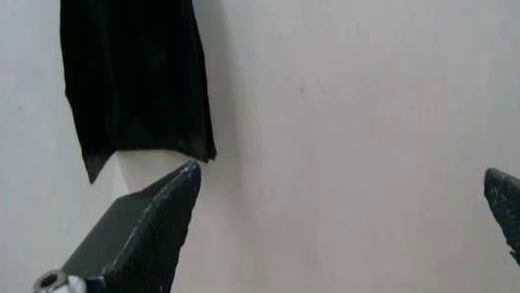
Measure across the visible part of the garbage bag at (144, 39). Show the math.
True size ≈ 18.0 cm
Opposite edges: (63, 54), (197, 31)
Size in pixels = √((197 − 63)² + (54 − 31)²) = 136 px
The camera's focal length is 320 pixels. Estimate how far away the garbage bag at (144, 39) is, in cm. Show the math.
Distance from the camera = focal length × true size ÷ size in pixels = 320 × 18.0 ÷ 136 = 42.4 cm
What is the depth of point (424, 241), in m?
0.55
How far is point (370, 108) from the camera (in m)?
0.50
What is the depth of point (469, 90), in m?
0.47
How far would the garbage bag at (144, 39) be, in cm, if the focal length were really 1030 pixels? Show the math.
Distance from the camera = focal length × true size ÷ size in pixels = 1030 × 18.0 ÷ 136 = 136.3 cm
